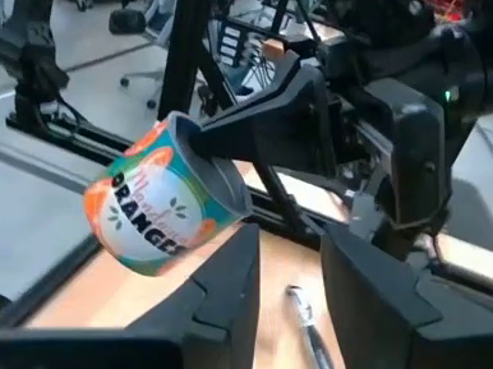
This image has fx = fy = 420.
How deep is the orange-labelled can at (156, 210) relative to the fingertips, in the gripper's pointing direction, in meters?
0.07
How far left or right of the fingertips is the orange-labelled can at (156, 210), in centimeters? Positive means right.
-6
